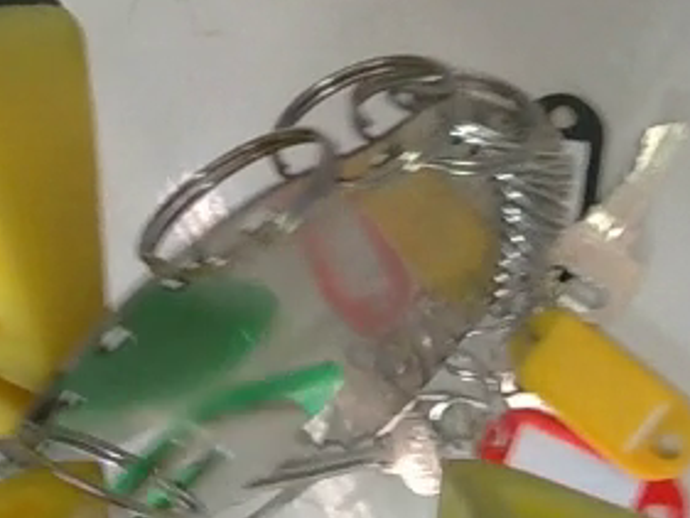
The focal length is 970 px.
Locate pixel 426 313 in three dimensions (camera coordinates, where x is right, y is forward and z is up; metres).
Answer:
(0.009, 0.111, -0.006)

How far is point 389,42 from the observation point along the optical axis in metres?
0.266

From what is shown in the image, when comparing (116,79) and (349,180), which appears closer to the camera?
(349,180)

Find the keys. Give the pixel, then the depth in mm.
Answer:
(597, 381), 239 mm

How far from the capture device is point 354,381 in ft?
0.354

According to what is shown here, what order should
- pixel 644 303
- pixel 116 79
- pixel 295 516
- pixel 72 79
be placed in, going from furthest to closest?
pixel 116 79, pixel 295 516, pixel 644 303, pixel 72 79

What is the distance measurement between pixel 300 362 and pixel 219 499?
0.055 feet

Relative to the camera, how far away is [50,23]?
3.79 inches

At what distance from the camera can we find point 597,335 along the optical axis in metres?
0.240

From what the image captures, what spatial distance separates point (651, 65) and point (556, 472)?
10.3cm

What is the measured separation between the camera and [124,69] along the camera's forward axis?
29.4 cm

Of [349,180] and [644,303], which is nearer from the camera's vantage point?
[349,180]

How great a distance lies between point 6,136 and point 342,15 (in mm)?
199

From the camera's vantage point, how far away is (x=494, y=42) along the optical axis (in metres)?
0.256

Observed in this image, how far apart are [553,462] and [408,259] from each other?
153 mm

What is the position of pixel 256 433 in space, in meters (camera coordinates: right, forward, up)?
(-0.009, 0.101, -0.018)

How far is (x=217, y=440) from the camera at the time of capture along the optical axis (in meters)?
0.097

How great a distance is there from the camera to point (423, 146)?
10.8cm
